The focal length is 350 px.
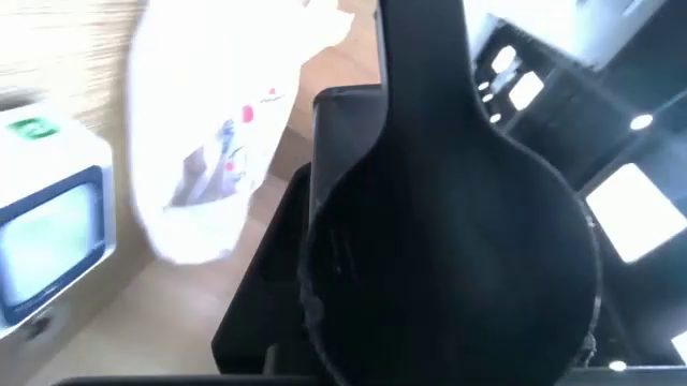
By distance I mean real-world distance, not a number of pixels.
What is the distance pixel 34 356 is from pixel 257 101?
407 millimetres

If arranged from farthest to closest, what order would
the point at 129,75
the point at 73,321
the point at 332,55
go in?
the point at 332,55, the point at 73,321, the point at 129,75

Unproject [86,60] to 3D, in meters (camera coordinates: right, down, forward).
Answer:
(-0.194, -0.099, 0.261)

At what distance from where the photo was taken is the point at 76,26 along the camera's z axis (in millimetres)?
239

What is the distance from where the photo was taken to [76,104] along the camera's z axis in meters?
0.28

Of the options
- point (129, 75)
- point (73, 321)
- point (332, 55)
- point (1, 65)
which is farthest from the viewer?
point (332, 55)

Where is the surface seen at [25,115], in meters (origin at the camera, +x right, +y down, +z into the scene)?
(-0.190, -0.045, 0.207)

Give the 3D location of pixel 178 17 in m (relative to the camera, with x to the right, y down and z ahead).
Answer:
(-0.132, -0.139, 0.277)

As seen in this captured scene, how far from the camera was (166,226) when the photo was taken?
0.40m

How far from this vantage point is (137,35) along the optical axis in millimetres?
285

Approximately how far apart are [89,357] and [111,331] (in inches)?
1.49

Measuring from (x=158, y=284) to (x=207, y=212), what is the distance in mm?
161

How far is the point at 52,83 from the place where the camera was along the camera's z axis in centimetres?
24.5

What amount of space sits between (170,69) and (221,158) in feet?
0.78

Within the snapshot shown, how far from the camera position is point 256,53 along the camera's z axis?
0.997 ft

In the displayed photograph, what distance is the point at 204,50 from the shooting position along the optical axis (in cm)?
28.4

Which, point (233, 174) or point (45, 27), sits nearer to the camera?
point (45, 27)

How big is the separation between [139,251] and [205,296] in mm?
131

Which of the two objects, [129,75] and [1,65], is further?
[129,75]

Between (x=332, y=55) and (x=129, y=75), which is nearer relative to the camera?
(x=129, y=75)

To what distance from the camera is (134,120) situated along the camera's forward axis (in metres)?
0.30

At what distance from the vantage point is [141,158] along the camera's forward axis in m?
0.31

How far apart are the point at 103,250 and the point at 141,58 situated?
16.3 centimetres
